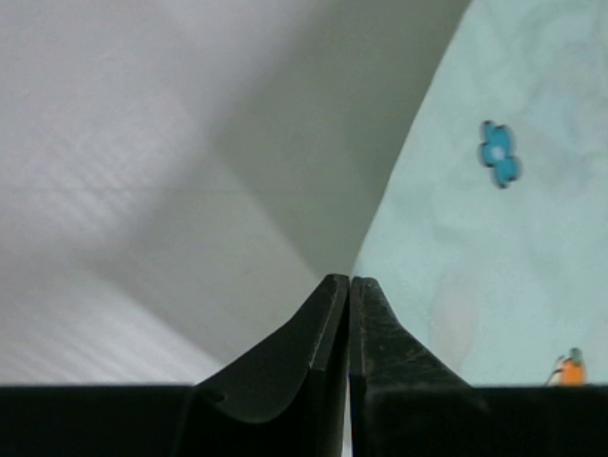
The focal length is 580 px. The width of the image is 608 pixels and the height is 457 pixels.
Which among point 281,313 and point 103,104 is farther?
point 281,313

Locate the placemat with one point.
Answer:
(604, 156)

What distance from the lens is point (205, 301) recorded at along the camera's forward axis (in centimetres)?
21.1

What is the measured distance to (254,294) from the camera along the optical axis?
0.728ft

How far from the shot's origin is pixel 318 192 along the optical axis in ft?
0.773

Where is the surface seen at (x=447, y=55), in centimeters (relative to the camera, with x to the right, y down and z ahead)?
(6.7, -8.1, 26.6)

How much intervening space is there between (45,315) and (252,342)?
0.073 meters

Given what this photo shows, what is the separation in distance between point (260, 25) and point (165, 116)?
0.051 m

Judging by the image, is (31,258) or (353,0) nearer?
(31,258)

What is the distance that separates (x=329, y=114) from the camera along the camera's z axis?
0.237 metres

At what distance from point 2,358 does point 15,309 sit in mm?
14

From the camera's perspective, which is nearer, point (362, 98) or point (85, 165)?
point (85, 165)

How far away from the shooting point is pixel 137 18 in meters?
0.192

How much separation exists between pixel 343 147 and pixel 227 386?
0.173 m

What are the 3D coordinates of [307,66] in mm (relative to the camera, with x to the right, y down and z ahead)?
(2, -64, 230)

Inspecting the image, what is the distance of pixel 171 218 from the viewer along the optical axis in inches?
7.97

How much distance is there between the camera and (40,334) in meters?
0.182

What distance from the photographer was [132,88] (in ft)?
0.632
